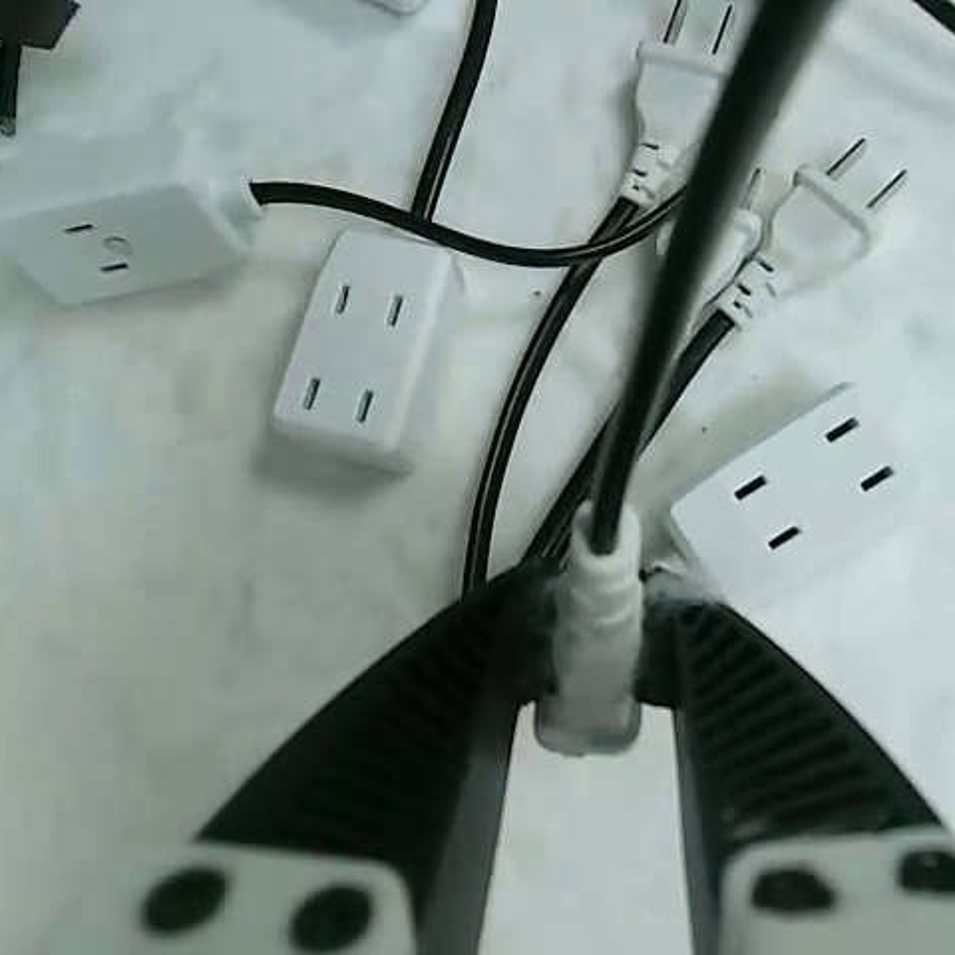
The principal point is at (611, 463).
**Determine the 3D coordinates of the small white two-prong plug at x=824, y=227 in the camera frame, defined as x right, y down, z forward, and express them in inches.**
(1.9, -2.1, 8.1)

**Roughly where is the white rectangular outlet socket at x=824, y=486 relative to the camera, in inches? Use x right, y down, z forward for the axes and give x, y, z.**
(1.6, 0.2, 7.0)

